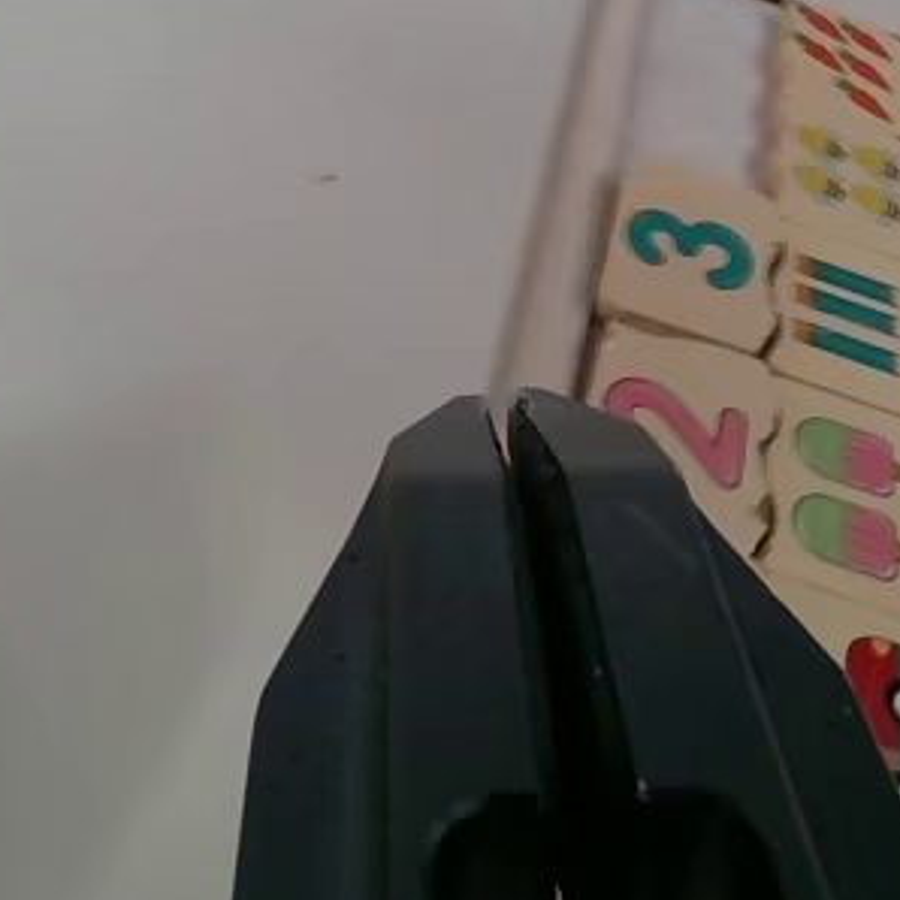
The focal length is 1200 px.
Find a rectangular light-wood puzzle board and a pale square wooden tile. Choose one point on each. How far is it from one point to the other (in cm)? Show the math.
Rectangular light-wood puzzle board: at (892, 279), depth ≈ 20.4 cm
Pale square wooden tile: at (705, 400), depth ≈ 17.6 cm
Difference across the image ≈ 4.4 cm
Depth difference = 20.4 - 17.6 = 2.8 cm
Distance = √(difference across the image² + depth difference²) = √(4.4² + 2.8²) = 5.2 cm
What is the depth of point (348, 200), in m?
0.192
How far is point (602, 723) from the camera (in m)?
0.062
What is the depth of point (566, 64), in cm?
22.9
